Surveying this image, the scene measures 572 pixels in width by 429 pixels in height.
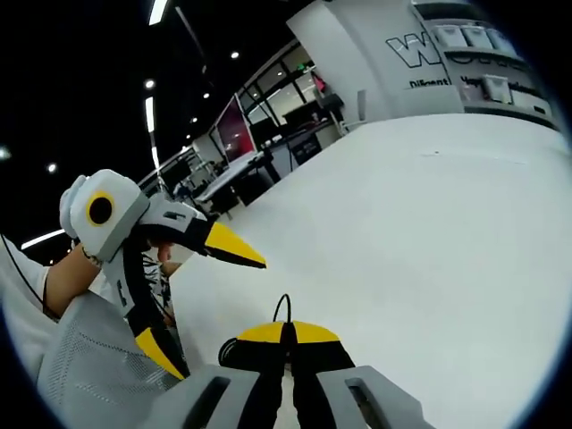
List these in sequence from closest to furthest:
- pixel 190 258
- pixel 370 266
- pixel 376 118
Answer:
1. pixel 370 266
2. pixel 190 258
3. pixel 376 118

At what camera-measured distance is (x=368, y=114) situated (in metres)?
1.58

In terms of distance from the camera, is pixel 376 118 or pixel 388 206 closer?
pixel 388 206

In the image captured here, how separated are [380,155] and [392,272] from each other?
0.38m

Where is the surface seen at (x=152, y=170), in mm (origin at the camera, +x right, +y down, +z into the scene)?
(-3314, -1412, 3580)

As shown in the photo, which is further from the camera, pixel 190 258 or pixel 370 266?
pixel 190 258

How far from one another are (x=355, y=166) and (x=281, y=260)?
1.044 ft

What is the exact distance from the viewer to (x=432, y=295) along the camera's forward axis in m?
0.12

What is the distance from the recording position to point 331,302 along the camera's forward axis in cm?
17.9

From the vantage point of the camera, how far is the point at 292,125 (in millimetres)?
2318

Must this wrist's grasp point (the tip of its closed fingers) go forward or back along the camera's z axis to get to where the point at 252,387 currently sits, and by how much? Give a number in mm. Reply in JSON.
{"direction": "back", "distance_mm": 81}

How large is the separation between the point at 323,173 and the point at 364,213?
10.50 inches

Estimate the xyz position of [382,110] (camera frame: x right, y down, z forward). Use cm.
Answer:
(91.8, -115.6, 142.5)

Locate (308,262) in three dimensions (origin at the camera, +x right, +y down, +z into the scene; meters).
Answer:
(0.027, 0.045, 0.245)

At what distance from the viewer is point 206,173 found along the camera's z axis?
10.814 ft

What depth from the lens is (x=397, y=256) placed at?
0.18 metres

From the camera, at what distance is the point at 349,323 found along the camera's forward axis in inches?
5.90

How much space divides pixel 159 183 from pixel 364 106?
4354mm

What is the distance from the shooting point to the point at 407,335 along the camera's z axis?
0.366 ft

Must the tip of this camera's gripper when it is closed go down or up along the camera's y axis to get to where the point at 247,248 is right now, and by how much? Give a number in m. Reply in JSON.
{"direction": "up", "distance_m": 0.047}

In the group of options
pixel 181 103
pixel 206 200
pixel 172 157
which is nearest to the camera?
pixel 206 200

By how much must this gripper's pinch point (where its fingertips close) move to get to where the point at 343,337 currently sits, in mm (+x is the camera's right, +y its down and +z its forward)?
(44, 34, 16)

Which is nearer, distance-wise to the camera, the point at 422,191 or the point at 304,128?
the point at 422,191

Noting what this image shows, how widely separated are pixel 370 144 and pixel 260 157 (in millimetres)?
375

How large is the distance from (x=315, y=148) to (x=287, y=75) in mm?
1734

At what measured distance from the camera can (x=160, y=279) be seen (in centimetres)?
54.2

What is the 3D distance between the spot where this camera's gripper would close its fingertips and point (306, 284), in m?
0.09
